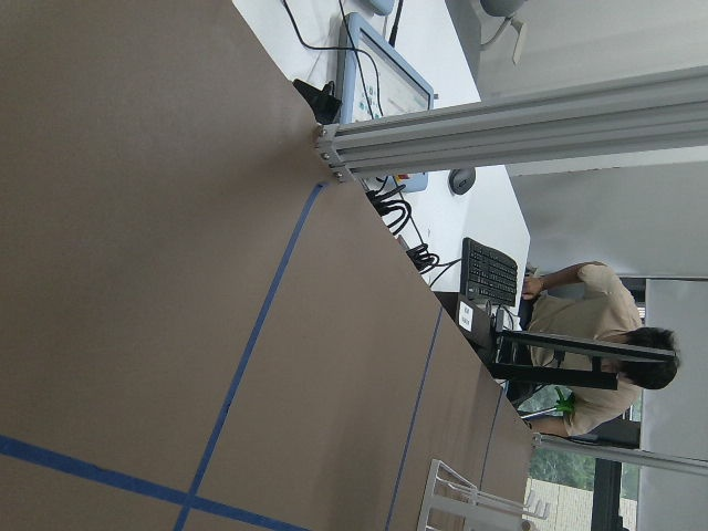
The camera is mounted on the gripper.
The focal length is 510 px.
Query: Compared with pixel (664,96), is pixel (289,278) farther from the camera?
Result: Yes
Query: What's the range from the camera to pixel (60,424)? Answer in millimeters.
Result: 346 mm
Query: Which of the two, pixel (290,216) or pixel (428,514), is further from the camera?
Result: Pixel (428,514)
